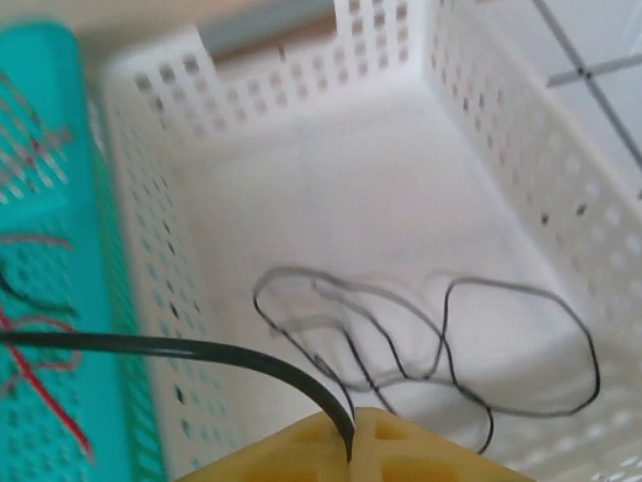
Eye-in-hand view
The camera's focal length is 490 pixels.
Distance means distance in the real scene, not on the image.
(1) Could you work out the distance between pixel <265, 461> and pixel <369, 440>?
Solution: about 1.7cm
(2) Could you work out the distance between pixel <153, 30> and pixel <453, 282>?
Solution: about 27.9cm
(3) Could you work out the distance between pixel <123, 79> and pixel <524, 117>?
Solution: about 22.0cm
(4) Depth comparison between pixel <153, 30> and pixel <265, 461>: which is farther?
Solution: pixel <153, 30>
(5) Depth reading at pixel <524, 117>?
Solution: about 24.6cm
